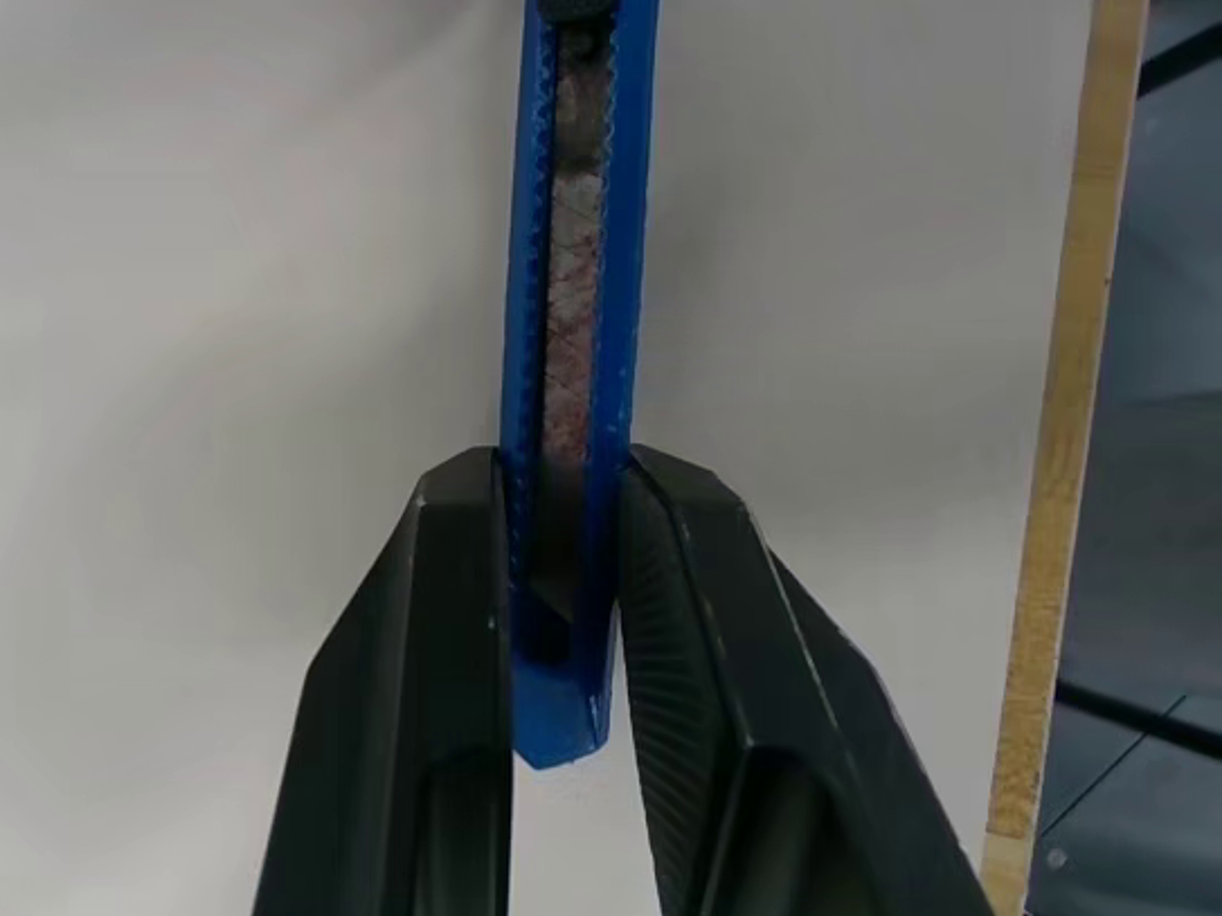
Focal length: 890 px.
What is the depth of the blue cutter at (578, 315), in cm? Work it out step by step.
Real span ≈ 1.3 cm
Endpoints: (507, 311), (638, 320)
Span in pixels = √((638 − 507)² + (320 − 311)²) = 131 px
Depth = focal length × real span ÷ span in pixels = 890 × 1.3 ÷ 131 = 8.8 cm
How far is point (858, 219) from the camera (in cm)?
10.1
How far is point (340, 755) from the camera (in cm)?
6.2
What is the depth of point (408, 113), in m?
0.10
